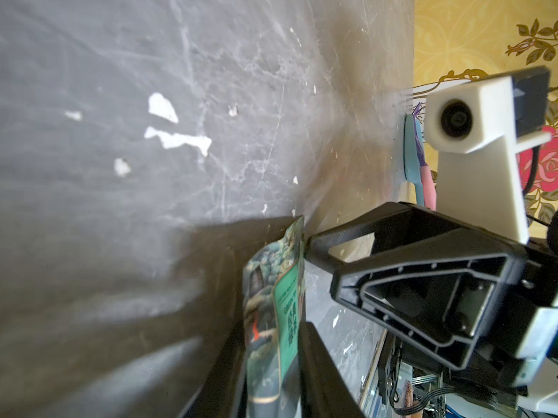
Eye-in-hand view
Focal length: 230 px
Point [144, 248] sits 7 cm from the camera.
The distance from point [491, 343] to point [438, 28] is 64 cm.
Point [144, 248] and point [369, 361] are 33 cm apart.
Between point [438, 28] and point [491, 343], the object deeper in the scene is point [438, 28].
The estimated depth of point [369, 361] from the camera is 31 cm.
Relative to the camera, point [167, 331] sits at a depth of 8 cm.
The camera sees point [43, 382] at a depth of 5 cm.
